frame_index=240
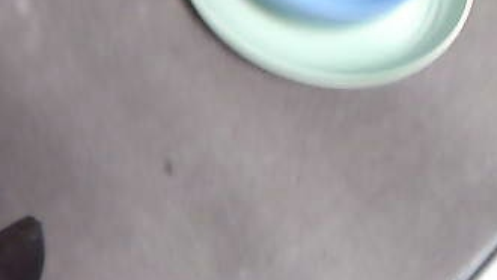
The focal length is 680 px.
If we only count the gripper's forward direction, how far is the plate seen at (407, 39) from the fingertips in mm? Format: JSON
{"estimate_mm": 321}

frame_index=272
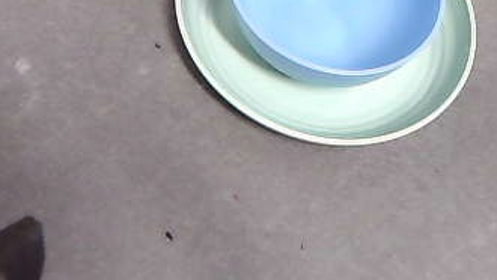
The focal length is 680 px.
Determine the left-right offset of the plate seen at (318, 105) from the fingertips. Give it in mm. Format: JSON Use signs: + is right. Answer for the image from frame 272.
{"right_mm": 11}

